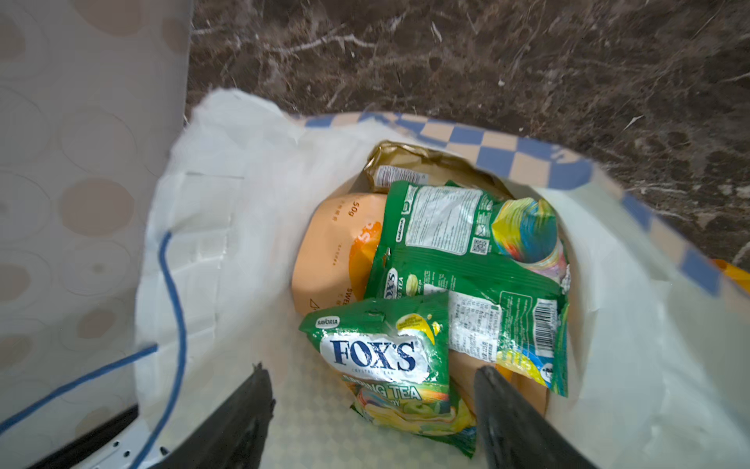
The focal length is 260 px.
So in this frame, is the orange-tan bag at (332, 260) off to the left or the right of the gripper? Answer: Left.
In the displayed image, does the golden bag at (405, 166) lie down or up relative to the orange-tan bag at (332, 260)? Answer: Up.
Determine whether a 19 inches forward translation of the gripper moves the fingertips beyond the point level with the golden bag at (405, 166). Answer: Yes.
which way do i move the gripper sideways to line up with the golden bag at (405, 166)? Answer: Right.
